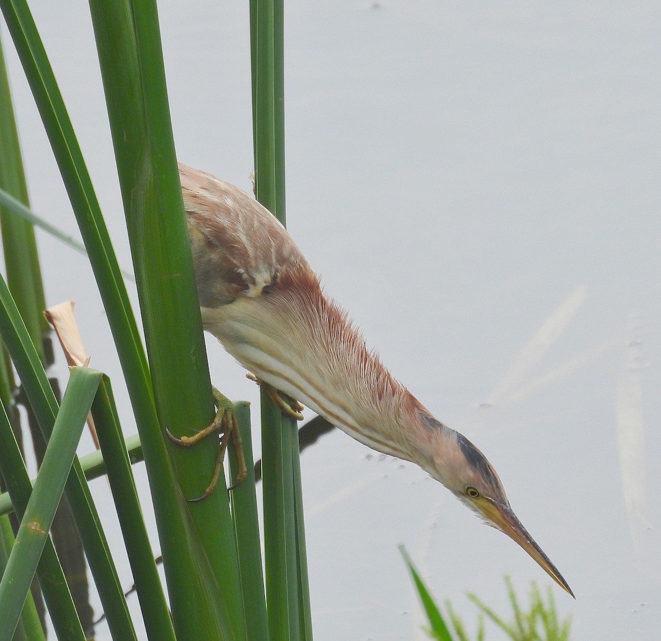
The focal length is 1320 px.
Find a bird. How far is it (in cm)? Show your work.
Position in the image: (321, 349)
Endpoints: (179, 167), (572, 594)
Size in the image = sqrt((572 - 179)^2 + (594 - 167)^2) = 580 px
Physical size ≈ 26.0 cm
Depth = focal length * physical size / size in the image = 1320 * 26.0 / 580 = 59.2 cm
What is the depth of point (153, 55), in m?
0.45
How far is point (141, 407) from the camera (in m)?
0.47
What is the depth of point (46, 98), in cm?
44.3
